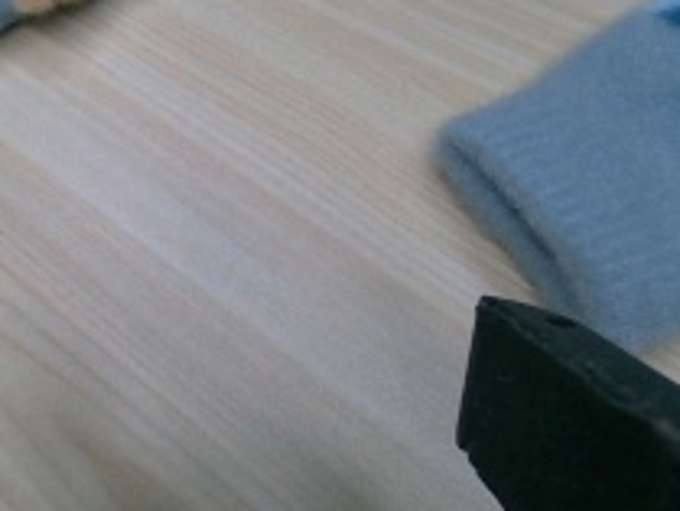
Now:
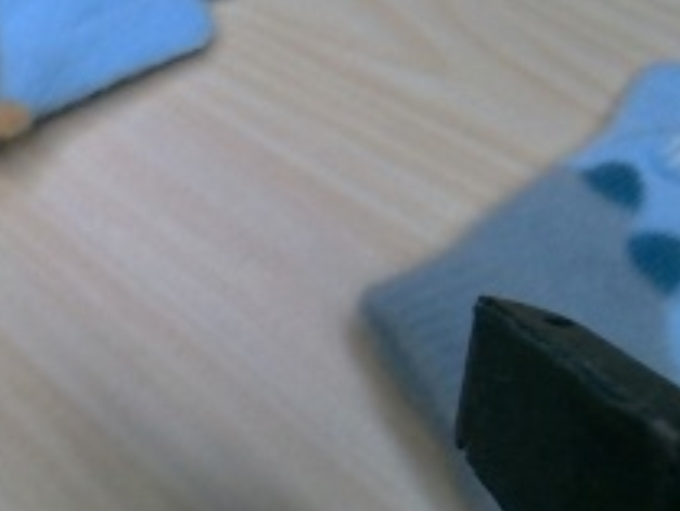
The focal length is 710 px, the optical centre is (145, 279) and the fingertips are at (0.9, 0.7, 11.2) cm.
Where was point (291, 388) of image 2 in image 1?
[369, 226]
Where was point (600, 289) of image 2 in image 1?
out of view
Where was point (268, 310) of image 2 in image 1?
[340, 157]
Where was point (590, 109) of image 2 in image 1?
out of view
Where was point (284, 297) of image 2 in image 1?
[356, 144]
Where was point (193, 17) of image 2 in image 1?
out of view
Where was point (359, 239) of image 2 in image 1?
[428, 92]
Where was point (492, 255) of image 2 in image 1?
[572, 89]
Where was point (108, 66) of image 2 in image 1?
out of view
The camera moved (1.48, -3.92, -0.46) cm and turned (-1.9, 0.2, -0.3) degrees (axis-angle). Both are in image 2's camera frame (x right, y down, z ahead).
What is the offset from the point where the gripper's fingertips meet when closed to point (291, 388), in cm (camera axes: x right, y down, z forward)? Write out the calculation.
In image 1: (369, 226)
Lens distortion: small
With the camera's turn undone = (369, 226) rotated by (1.9, -0.2, 0.3) degrees = (367, 203)
Parallax in y = 203 - 388 = -185 px
Pixels from centre = 203 - 279 = -76 px
Depth = (focal length × move down - pixels from centre × move ahead) / parallax = (710 × (-3.92) - (-76) × (-0.46)) / (-185) = (-2783.2 - 34.96) / (-185) = -2818.16 / (-185) = 15.2 cm
Right of the camera = (x - centre x) × depth / focal length = (291 - 145) × 15.2 / 710 = 3.1 cm
Down from the camera = (y - centre y) × depth / focal length = (388 - 279) × 15.2 / 710 = 2.3 cm
From the fingertips = (right, down, depth) - fingertips = (3.1, 2.3, 15.2) - (0.9, 0.7, 11.2) = (2.2, 1.6, 4.0) cm
Would the fingertips close on that exact spot? no
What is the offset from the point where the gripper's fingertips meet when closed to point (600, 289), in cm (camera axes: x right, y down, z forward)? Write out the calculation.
In image 1: out of view, so can't triangulate
Estimated depth ≈ 14.3 cm
Right of the camera = (x - centre x) × depth / focal length = (600 - 145) × 14.3 / 710 = 9.2 cm
Down from the camera = (y - centre y) × depth / focal length = (289 - 279) × 14.3 / 710 = 0.2 cm
From the fingertips = (right, down, depth) - fingertips = (9.2, 0.2, 14.3) - (0.9, 0.7, 11.2) = (8.3, -0.5, 3.1) cm
Would the fingertips close on that exact spot? no
